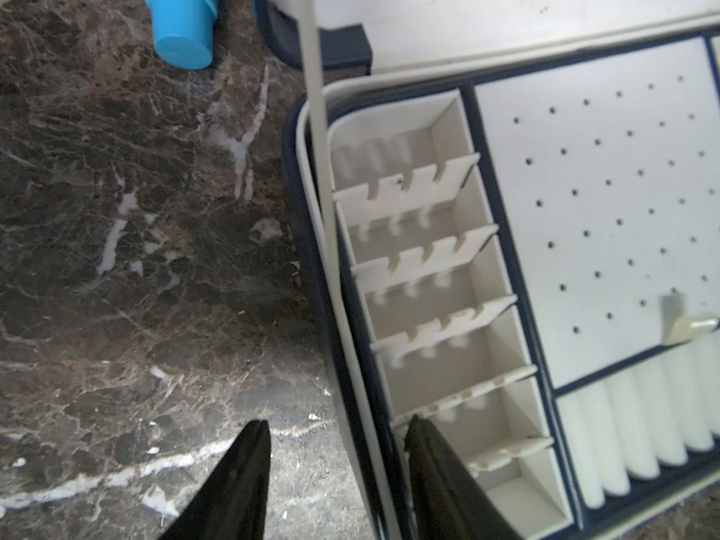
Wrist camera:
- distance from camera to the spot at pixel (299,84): 16.1 centimeters
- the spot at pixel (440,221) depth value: 11.2 centimeters
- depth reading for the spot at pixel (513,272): 10.3 centimeters
